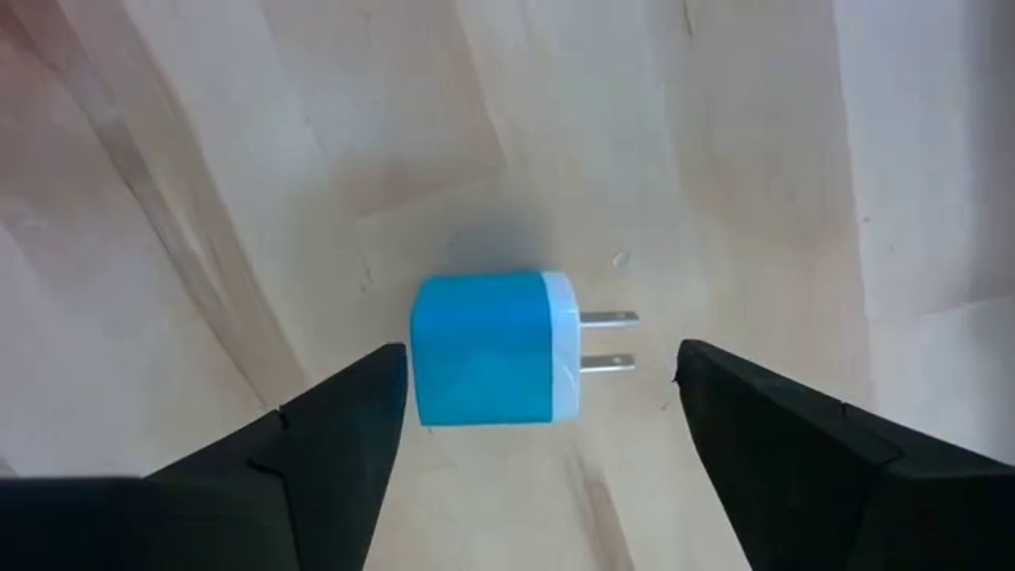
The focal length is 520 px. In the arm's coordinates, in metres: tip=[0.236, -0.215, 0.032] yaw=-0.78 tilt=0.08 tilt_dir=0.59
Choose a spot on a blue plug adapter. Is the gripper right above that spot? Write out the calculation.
Blue plug adapter: at (492, 351)
Where the gripper would land: (552, 357)
Offset right in the picture: about -0.014 m
Offset up in the picture: about 0.001 m
Picture right, in the arm's axes = (cos(yaw), sin(yaw)) = (cos(-0.78), sin(-0.78)) = (0.711, -0.703)
Picture up, in the arm's axes = (-sin(yaw), cos(yaw)) = (0.703, 0.711)
Move = offset right * picture right + offset up * picture up = -0.014 * (0.711, -0.703) + 0.001 * (0.703, 0.711) = (-0.009, 0.011) m
New position = tip + move = (0.236, -0.215) + (-0.009, 0.011) = (0.227, -0.204) m
Distance to move = sqrt((-0.009)^2 + 0.011^2) = 0.014 m
Lined up (within 0.02 m)? 0.014 < 0.02, so yes
